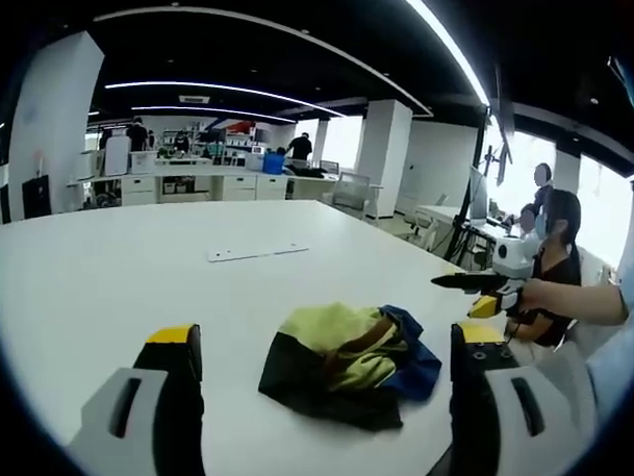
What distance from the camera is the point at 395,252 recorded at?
0.74 m

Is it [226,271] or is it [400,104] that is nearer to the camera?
[226,271]

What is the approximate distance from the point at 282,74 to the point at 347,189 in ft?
9.53

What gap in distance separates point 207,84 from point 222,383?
5.30 m

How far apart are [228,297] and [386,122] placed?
4.66m

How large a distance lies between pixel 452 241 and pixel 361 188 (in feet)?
7.04

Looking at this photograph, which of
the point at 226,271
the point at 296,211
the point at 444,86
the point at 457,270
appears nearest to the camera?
the point at 226,271

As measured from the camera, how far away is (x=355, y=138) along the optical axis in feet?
17.04

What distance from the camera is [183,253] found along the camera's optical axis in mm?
496

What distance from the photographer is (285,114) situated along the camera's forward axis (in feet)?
18.95

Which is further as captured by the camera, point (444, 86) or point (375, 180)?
point (375, 180)

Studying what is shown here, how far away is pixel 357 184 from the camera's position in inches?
116.99

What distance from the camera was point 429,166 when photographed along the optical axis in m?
4.48

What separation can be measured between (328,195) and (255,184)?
103.8cm

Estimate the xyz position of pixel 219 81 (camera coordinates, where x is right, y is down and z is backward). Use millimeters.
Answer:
(-2192, -3413, -3572)

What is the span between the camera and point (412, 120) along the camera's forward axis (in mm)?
4611

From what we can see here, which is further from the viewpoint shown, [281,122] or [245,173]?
[281,122]

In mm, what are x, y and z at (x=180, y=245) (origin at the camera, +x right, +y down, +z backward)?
(-383, 22, -531)

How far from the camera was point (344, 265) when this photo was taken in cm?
59.3

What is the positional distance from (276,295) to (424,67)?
3.77 meters

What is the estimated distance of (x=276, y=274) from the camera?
1.625 feet

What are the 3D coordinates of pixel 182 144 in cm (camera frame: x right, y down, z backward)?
(-345.6, -236.5, -447.7)

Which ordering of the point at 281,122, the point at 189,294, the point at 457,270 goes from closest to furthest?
the point at 189,294
the point at 457,270
the point at 281,122
